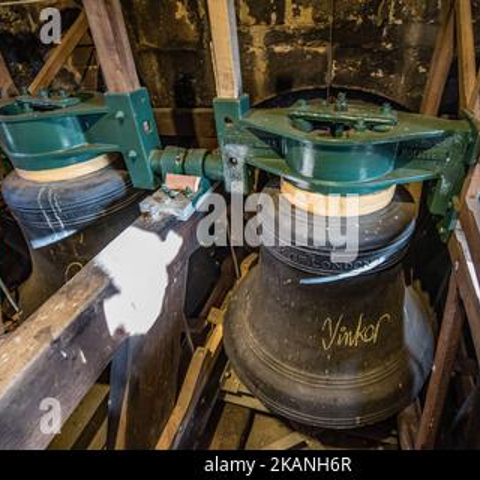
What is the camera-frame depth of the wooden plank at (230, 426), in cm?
168.0
